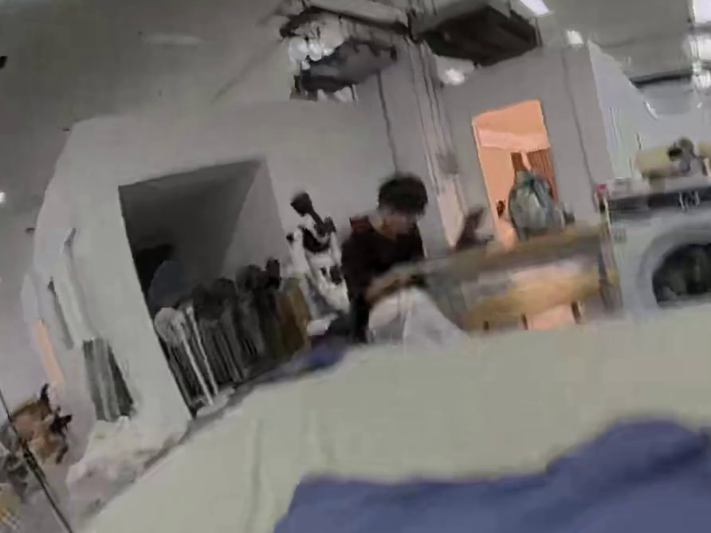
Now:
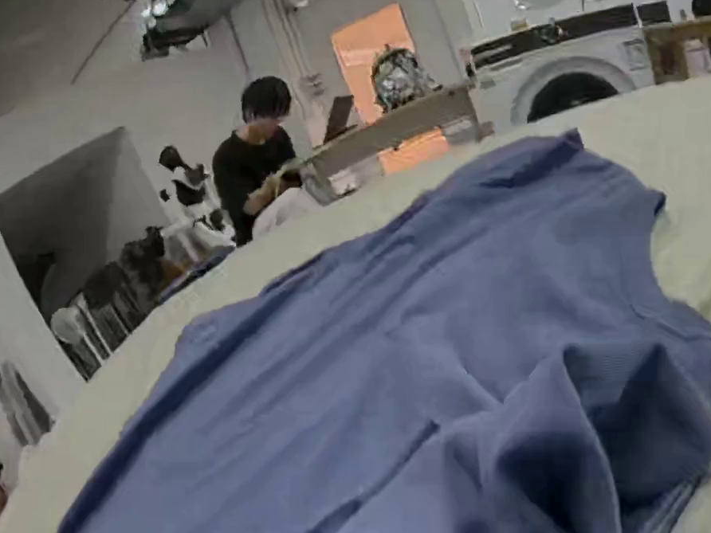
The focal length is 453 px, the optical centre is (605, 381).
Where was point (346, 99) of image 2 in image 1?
[480, 209]
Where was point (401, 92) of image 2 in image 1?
[534, 223]
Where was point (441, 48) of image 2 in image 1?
[574, 152]
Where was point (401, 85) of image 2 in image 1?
[535, 215]
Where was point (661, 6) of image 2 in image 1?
out of view
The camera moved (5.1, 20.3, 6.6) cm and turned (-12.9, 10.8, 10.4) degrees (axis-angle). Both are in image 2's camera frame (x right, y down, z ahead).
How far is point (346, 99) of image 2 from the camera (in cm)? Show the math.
Same point in image 1: (480, 209)
Lens distortion: too large to triangulate
Depth by eye ≈ 155.0 cm
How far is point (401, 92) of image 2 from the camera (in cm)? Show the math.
Same point in image 1: (534, 223)
Lens distortion: too large to triangulate
Depth by eye ≈ 142.6 cm
